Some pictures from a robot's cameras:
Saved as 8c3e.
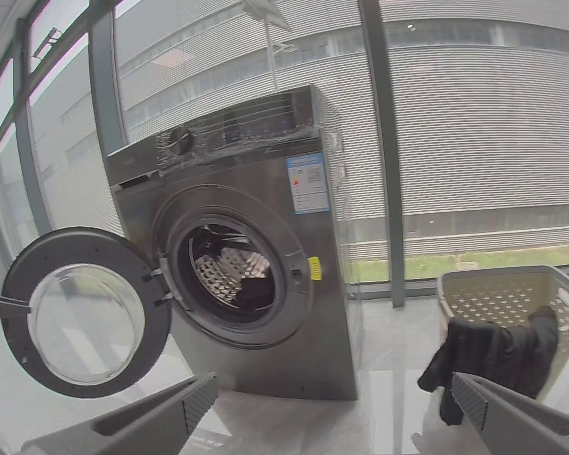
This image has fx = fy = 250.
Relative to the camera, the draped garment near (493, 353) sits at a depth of 13 inches.
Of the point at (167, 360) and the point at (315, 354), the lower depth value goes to the point at (315, 354).
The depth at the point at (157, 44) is 47 inches.
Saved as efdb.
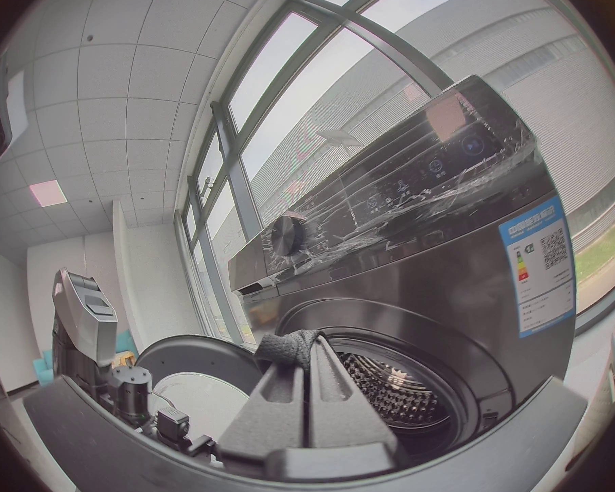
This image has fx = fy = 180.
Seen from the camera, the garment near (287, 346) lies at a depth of 3 inches.
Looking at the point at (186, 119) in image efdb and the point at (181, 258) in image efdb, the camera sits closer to the point at (186, 119) in image efdb.
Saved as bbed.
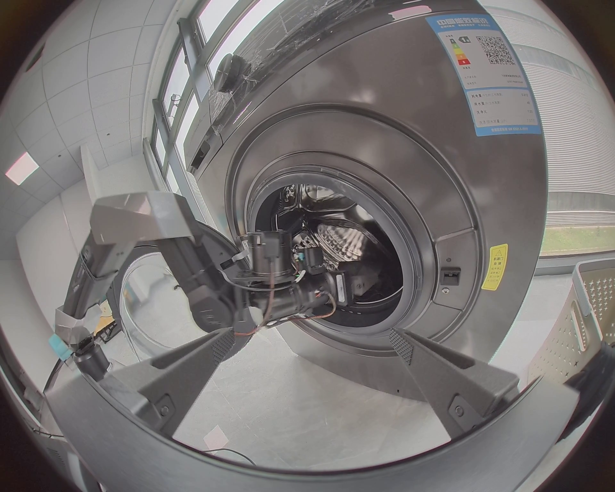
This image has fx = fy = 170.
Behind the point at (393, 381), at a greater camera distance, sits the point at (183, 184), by 66 inches.
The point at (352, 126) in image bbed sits 5 inches from the camera.
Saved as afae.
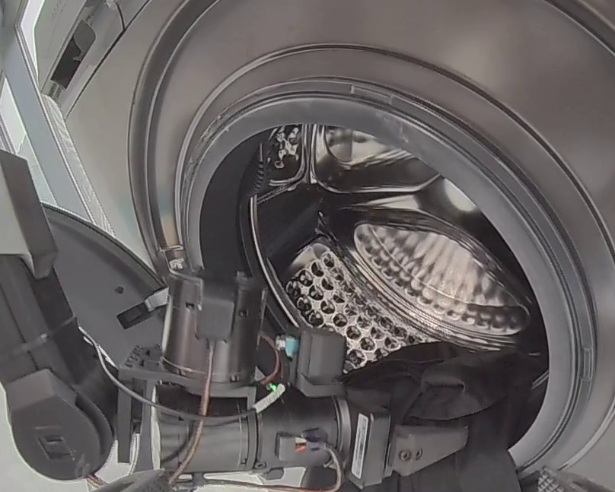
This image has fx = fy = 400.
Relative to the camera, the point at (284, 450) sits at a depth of 9 inches.
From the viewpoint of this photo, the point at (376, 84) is 7 inches away.
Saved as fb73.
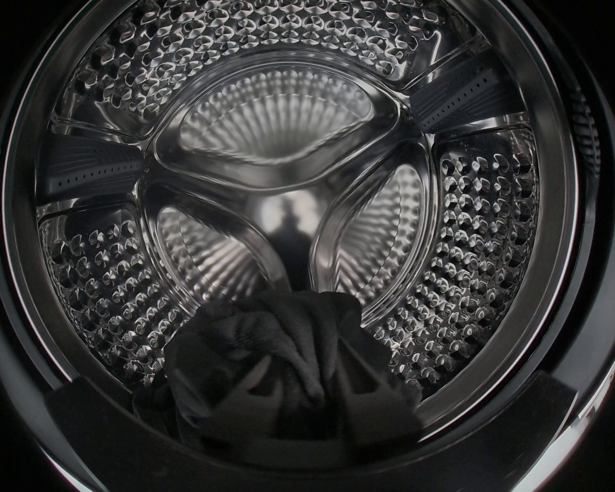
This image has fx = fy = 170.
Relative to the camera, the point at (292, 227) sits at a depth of 9 inches.
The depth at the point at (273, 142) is 7 inches.
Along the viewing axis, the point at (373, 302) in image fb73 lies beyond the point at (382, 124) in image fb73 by 4 inches.
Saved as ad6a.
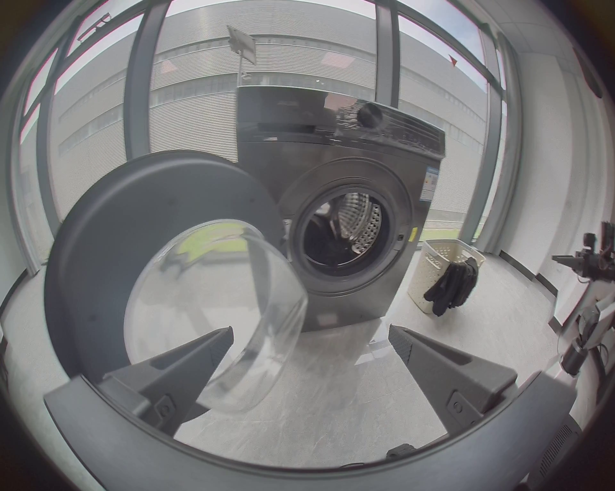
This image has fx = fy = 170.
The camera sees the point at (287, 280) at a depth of 12 inches.
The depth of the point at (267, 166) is 13 inches.
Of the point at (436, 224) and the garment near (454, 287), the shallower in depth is the garment near (454, 287).
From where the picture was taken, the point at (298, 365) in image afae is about 9 inches away.
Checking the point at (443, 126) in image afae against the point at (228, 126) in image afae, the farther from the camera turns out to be the point at (228, 126) in image afae.
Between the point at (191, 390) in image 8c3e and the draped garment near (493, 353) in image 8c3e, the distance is 21 inches.
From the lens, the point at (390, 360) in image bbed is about 11 inches away.
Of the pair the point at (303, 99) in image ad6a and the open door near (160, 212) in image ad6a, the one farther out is the point at (303, 99) in image ad6a.
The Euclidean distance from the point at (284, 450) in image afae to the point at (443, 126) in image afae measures 8 inches.
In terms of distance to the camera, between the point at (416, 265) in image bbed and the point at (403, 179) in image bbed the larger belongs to the point at (416, 265) in image bbed.
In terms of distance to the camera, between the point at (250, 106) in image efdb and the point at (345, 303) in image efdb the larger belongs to the point at (250, 106) in image efdb.
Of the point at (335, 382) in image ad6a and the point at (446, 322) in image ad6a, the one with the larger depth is the point at (446, 322) in image ad6a.
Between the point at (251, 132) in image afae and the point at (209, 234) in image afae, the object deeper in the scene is the point at (209, 234) in image afae.
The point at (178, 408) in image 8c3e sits 3 inches from the camera.
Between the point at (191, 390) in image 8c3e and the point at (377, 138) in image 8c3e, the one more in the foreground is the point at (191, 390) in image 8c3e.
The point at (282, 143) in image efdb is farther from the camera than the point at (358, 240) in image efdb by 38 inches.
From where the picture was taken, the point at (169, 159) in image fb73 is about 7 inches away.
